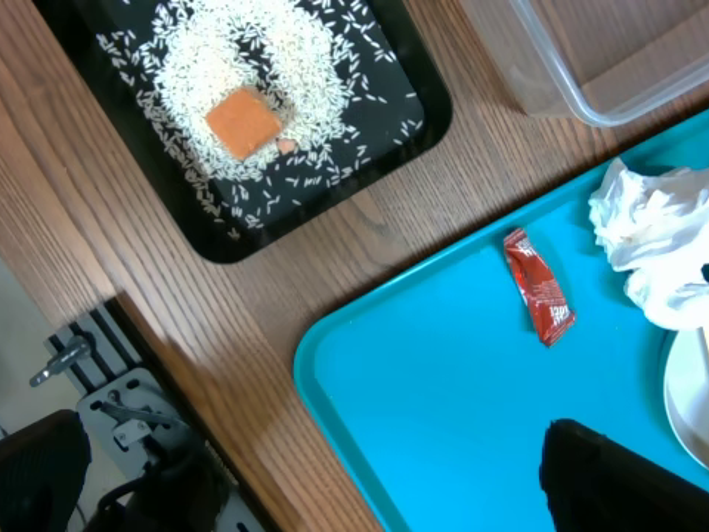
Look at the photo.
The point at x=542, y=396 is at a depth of 0.376 metres.
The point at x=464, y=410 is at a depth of 0.377 metres.
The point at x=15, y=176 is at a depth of 0.333 metres.
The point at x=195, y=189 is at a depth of 0.335 metres.
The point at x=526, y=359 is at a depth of 0.369 metres.
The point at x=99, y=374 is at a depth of 0.345 metres.
